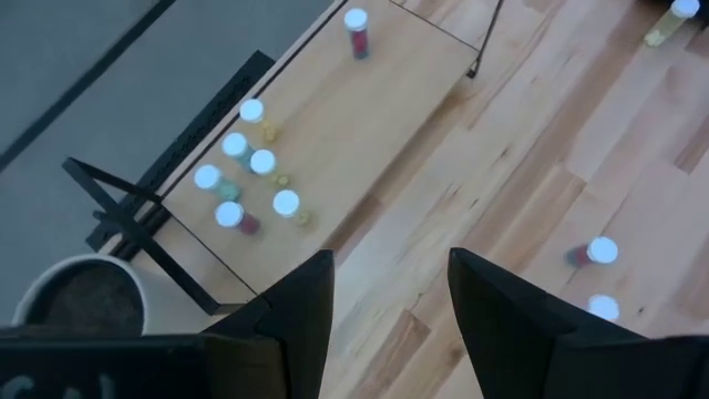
The surface at (579, 108) is at a depth of 468mm.
Taking the surface at (448, 175) as the reference, the surface at (88, 74) is farther away by 1139mm.
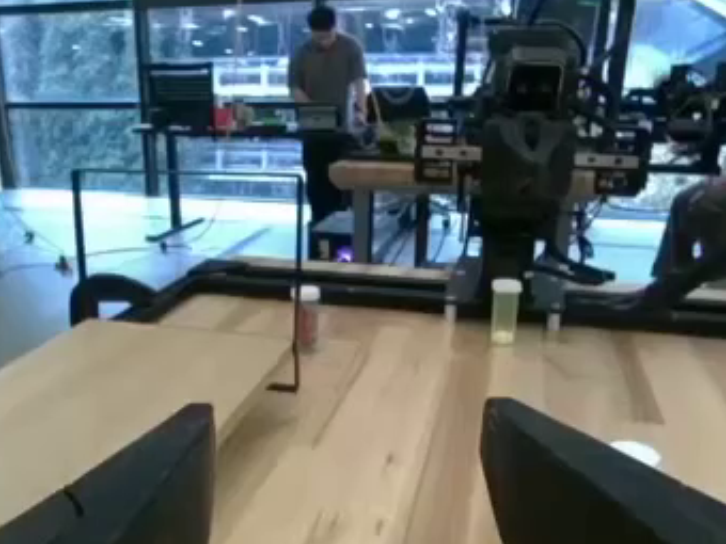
The surface at (357, 11) is at a depth of 4498mm.
Taking the surface at (146, 459) as the reference, the surface at (135, 71) is farther away by 4645mm.
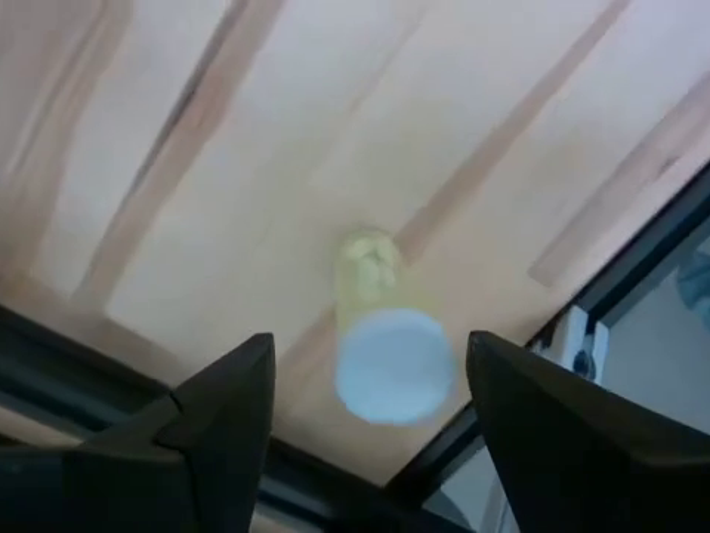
The surface at (258, 394) is at a depth of 86mm.
Taking the surface at (110, 182) as the reference, the surface at (301, 424) is farther away by 45mm.
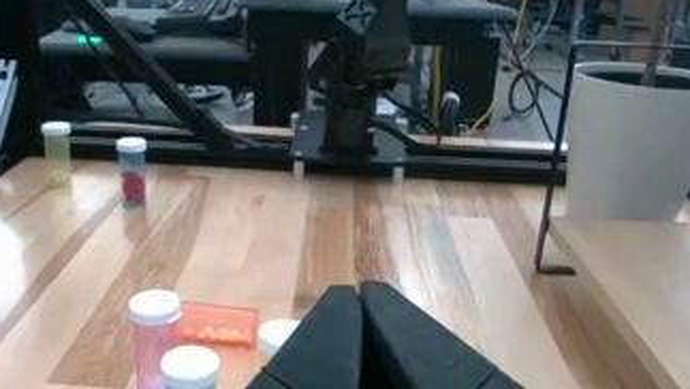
The surface at (304, 212) is at a depth of 688mm.
Taking the surface at (547, 238) as the reference, the surface at (86, 82) is farther away by 176mm.
